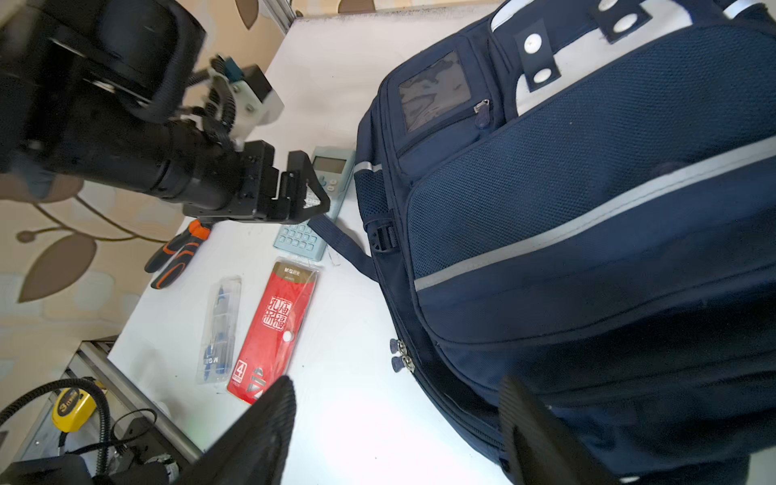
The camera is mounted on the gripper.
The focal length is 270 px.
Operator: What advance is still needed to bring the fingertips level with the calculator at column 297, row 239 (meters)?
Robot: Around 0.293 m.
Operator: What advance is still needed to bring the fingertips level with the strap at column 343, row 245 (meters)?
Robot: Around 0.250 m.
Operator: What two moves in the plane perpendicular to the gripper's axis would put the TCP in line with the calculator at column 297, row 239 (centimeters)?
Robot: Left by 14.1 cm / down by 9.1 cm.
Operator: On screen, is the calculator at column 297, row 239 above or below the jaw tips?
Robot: Above.
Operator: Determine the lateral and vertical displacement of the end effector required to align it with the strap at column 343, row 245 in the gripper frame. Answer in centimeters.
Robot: Left by 6.5 cm / down by 7.6 cm.
